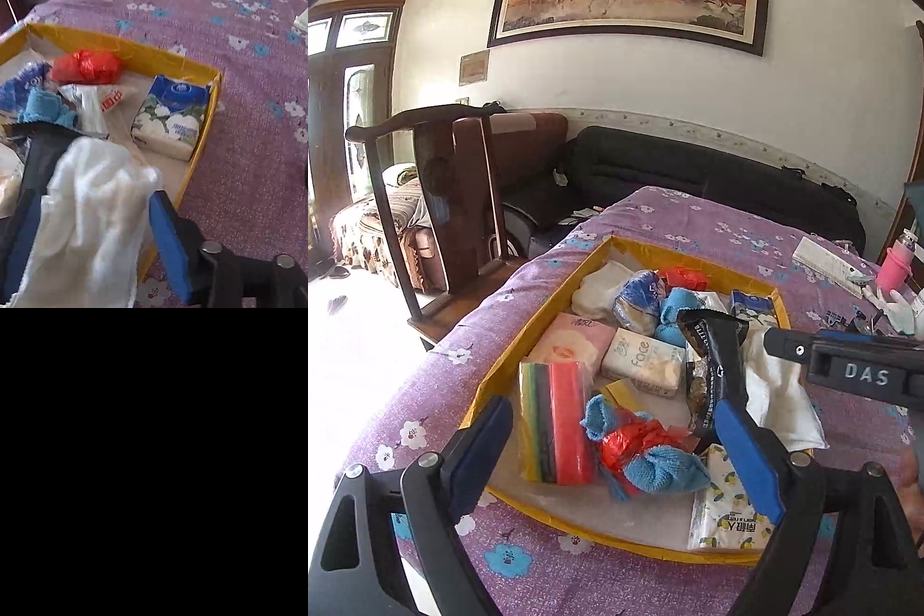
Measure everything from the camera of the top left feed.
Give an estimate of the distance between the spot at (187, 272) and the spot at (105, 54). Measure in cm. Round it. Roughly 21 centimetres.
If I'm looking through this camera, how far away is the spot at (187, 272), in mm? Roughly 75 millimetres.
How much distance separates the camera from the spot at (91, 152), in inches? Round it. Roughly 5 inches.
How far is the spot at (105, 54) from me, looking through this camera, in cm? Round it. Roughly 23 centimetres.
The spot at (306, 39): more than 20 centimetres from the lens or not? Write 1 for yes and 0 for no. 1
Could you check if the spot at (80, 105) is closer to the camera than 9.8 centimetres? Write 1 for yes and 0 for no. 0
